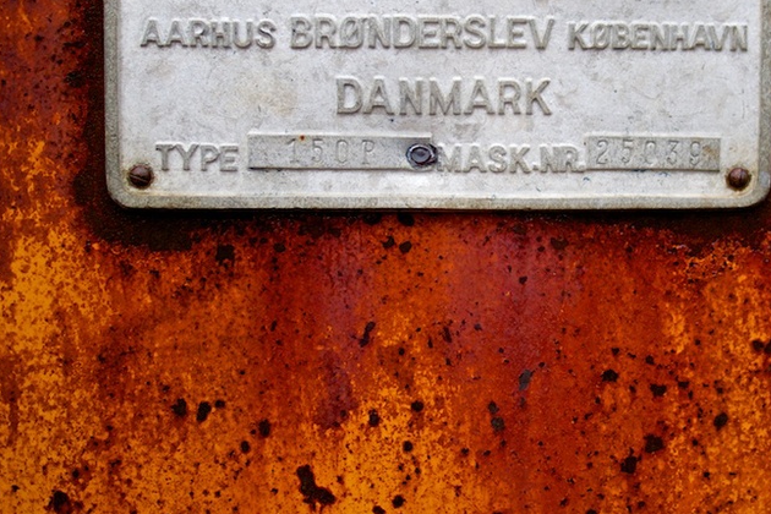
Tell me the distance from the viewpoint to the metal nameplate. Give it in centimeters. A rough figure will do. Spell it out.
Twenty-six centimetres
